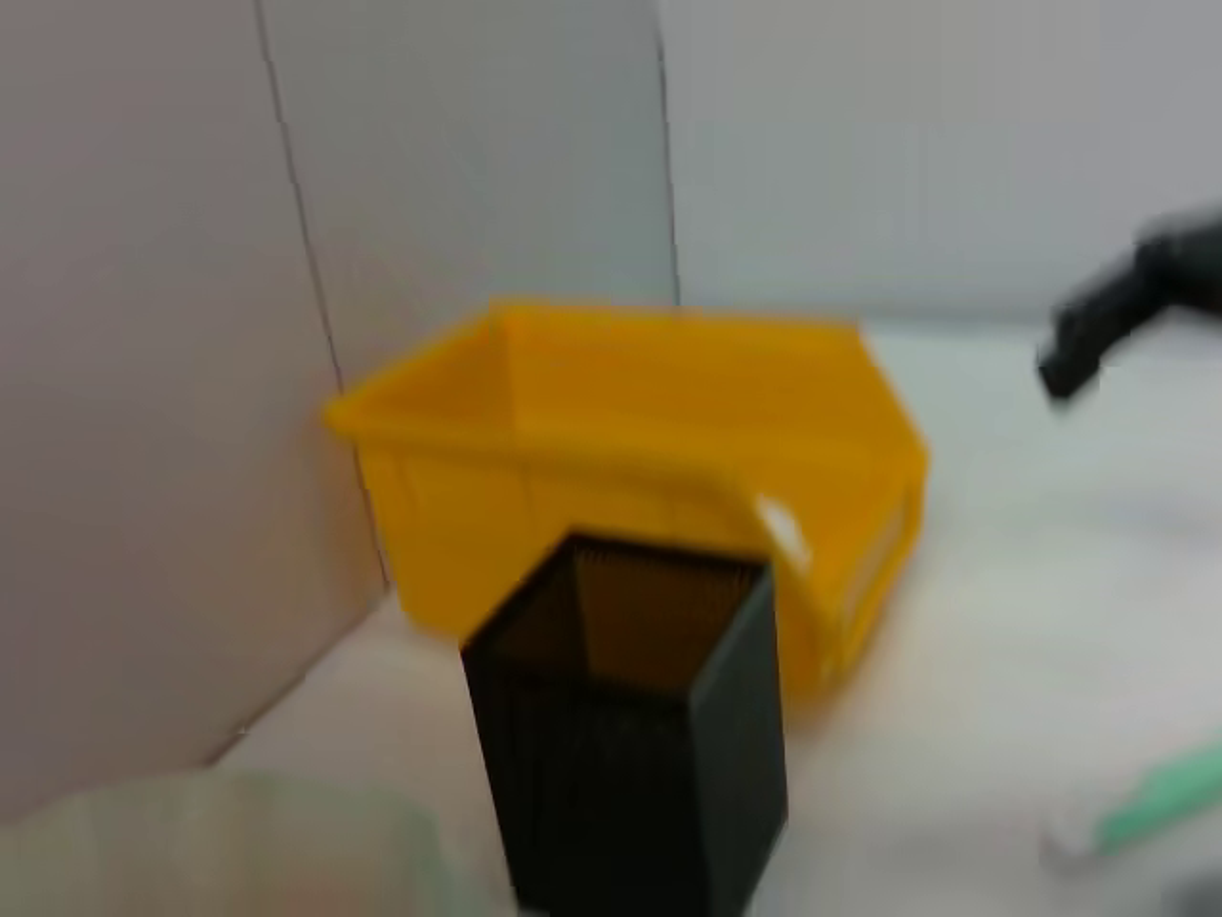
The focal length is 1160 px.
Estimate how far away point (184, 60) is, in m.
0.41
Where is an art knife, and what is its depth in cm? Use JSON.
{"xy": [1146, 803], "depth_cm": 38.1}
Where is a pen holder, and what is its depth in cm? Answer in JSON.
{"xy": [632, 744], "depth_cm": 31.9}
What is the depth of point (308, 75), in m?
0.47
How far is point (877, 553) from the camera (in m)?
0.47
